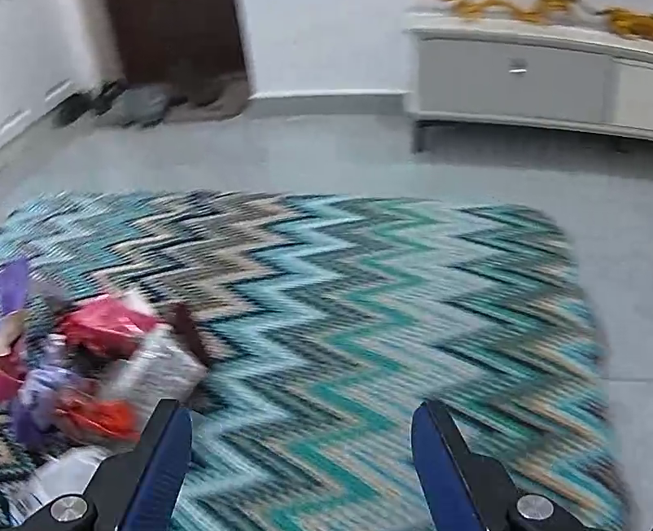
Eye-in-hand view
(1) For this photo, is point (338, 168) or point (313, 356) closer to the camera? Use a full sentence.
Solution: Point (338, 168) and point (313, 356) differ in depth, and the closer of them is point (313, 356).
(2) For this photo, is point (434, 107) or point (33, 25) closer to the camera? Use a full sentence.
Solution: Point (434, 107) and point (33, 25) differ in depth, and the closer of them is point (434, 107).
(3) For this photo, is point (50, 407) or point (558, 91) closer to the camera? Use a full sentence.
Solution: Point (50, 407) and point (558, 91) differ in depth, and the closer of them is point (50, 407).
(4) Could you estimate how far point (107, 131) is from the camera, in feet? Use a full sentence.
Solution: The camera sees point (107, 131) at a depth of 6.7 feet.
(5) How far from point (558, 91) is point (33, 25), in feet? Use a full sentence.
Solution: As the crow flies, point (33, 25) to point (558, 91) is 7.4 feet.
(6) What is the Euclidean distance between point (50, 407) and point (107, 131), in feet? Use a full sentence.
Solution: The distance from point (50, 407) to point (107, 131) is 6.8 feet.
